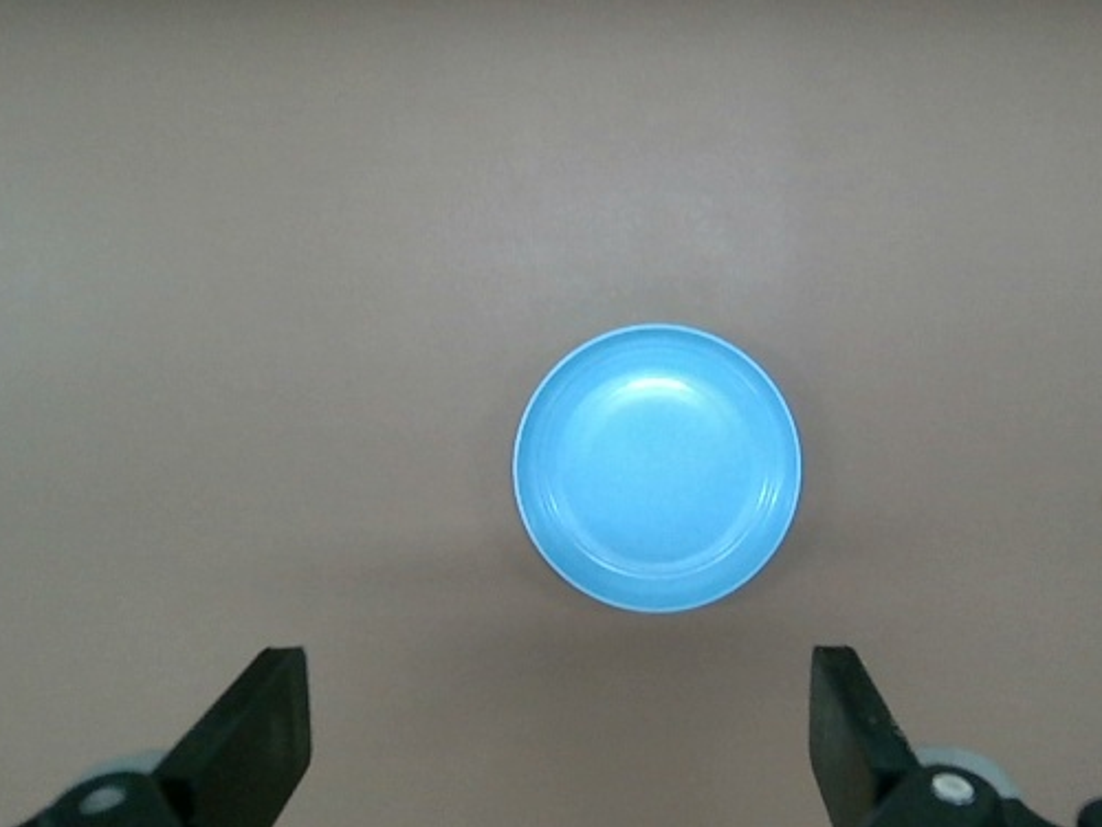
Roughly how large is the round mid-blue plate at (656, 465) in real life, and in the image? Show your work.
Physical size ≈ 19.8 cm
Edge pixels: (556, 569), (758, 367)
Size in pixels = √((758 − 556)² + (569 − 367)²) = 286 px
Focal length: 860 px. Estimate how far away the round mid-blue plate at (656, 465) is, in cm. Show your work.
Distance from the camera = focal length × physical size / size in pixels = 860 × 19.8 / 286 = 59.5 cm
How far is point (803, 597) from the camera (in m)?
0.606
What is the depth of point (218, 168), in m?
0.619
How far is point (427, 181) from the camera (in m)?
0.616
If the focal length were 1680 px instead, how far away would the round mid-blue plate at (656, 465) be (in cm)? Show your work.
Distance from the camera = focal length × physical size / size in pixels = 1680 × 19.8 / 286 = 116.3 cm
